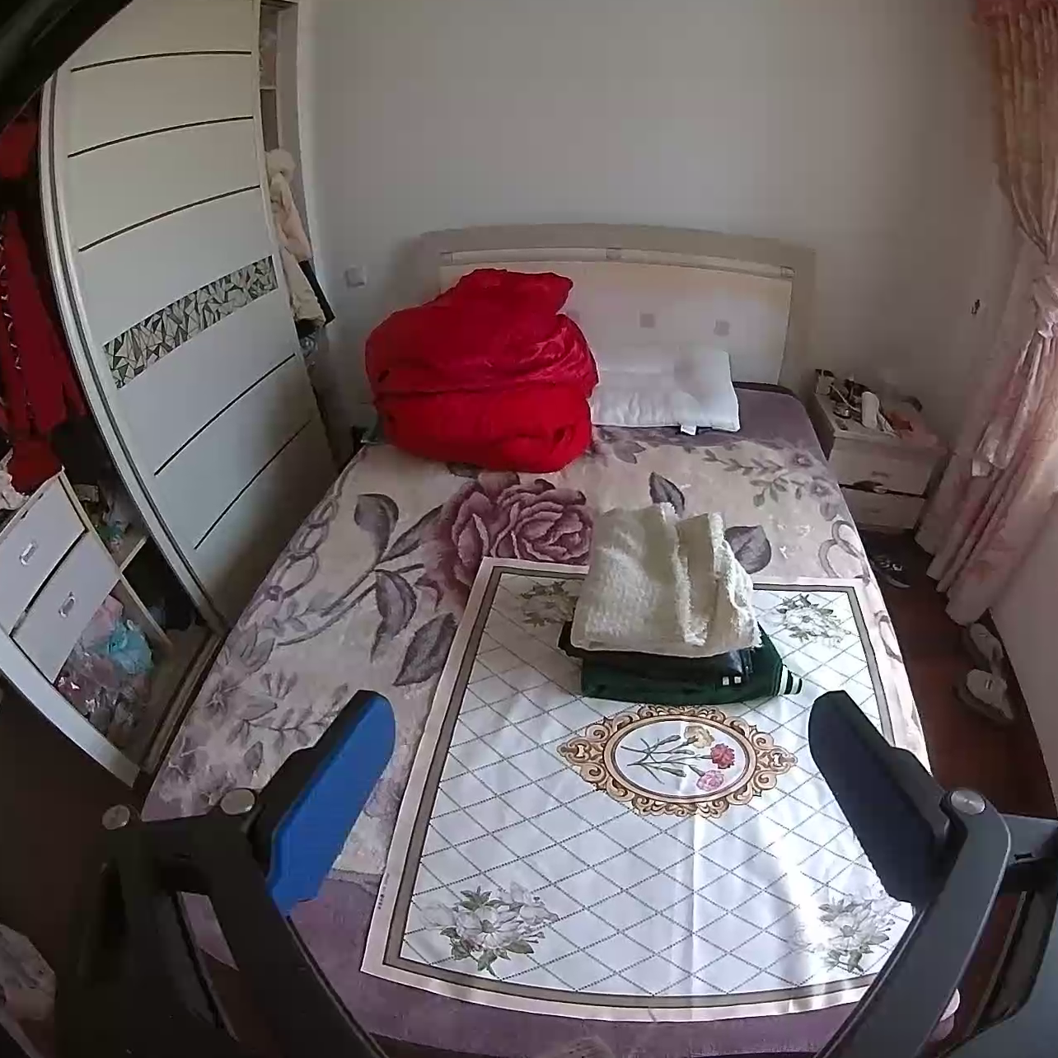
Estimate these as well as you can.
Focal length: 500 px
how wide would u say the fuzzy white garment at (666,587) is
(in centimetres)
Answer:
Somewhere near 26.1 cm.
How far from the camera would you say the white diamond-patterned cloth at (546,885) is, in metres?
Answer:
0.579 m or so.
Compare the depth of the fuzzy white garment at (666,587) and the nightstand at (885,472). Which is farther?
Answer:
The more distant is the nightstand.
